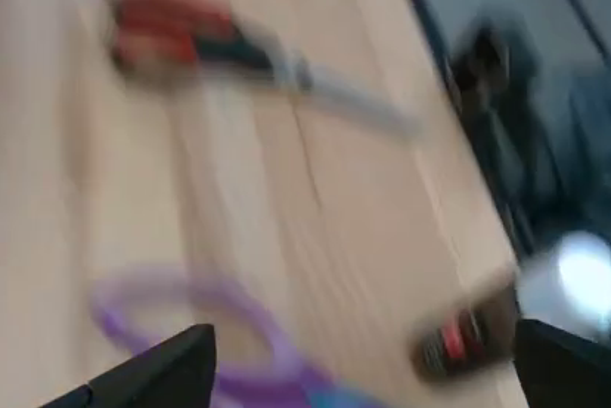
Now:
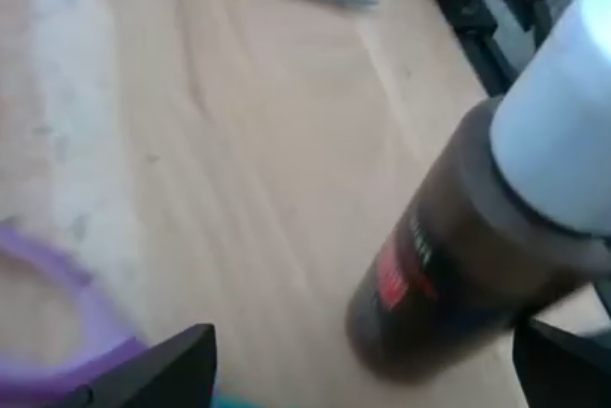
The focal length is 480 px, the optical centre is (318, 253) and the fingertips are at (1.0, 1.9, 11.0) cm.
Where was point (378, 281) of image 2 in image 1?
[442, 334]
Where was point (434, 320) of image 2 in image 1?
[473, 359]
